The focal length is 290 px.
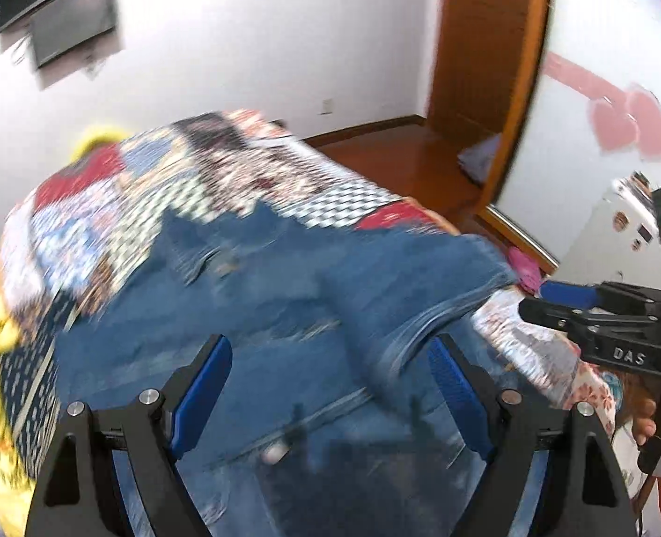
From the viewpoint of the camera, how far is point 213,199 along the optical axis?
43.2 centimetres

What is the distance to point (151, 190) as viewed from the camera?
0.403m

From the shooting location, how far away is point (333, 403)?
233 mm

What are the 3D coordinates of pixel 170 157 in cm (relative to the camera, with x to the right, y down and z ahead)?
(-30.1, -20.6, 44.9)

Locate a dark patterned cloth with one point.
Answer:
[34, 372]

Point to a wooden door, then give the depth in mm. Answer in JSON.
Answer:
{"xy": [484, 54], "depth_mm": 1188}

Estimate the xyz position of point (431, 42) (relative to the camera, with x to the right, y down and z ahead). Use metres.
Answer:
(0.706, -1.561, 1.439)

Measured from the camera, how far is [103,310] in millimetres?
281

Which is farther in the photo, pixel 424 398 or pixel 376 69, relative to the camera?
pixel 376 69

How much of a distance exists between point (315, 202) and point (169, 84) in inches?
42.70

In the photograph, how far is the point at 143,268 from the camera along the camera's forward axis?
11.74 inches

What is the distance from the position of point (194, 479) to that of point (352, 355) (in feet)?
0.625

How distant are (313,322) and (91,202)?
494 mm

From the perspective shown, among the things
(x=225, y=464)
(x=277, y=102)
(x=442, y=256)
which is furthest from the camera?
(x=277, y=102)

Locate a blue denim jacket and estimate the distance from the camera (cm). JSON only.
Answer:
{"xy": [282, 315], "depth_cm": 28.7}

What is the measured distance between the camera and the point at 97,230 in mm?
400

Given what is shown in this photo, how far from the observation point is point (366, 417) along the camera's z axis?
22.3 centimetres

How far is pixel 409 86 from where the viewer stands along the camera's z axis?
1.721 metres

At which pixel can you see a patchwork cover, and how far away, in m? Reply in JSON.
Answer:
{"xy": [217, 160], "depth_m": 0.491}

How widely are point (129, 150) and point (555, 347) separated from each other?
2.732 feet

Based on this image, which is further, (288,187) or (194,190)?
(288,187)
